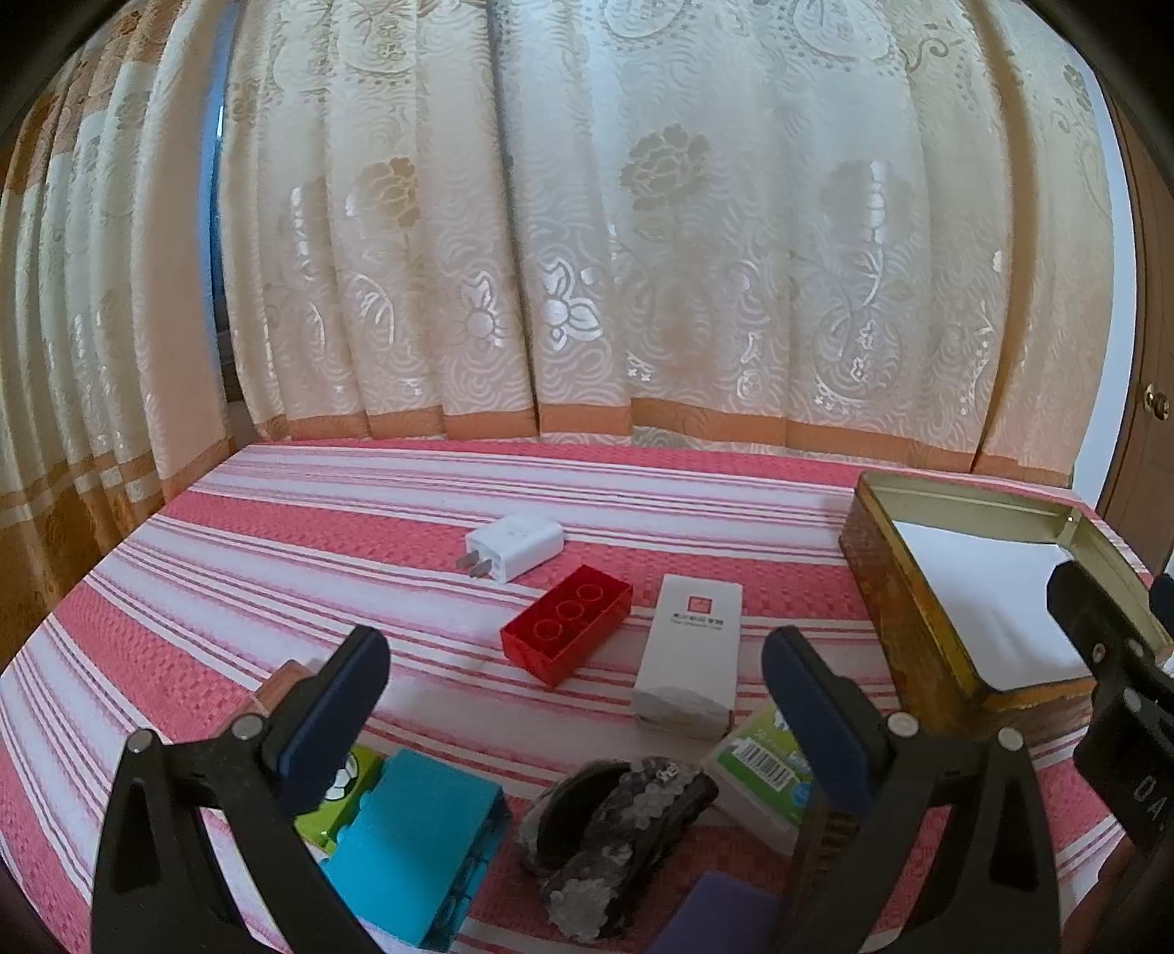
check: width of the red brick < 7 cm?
Yes.
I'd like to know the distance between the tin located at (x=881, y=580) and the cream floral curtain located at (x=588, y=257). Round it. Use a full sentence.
In the real scene, the tin and the cream floral curtain are separated by 31 cm, point to point.
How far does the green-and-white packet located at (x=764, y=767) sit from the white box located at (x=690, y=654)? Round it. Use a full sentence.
Taking depth into account, the white box and the green-and-white packet are 6 cm apart.
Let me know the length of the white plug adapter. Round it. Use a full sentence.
Along its longest axis, the white plug adapter measures 6 cm.
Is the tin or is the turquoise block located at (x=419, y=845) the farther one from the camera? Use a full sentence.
In terms of distance to the camera, between the tin and the turquoise block located at (x=419, y=845) the larger belongs to the tin.
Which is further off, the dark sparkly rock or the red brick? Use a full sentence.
In terms of distance to the camera, between the dark sparkly rock and the red brick the larger belongs to the red brick.
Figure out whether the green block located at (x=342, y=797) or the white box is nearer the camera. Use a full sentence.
Looking at the white box and the green block located at (x=342, y=797), what sits nearer the lens is the green block.
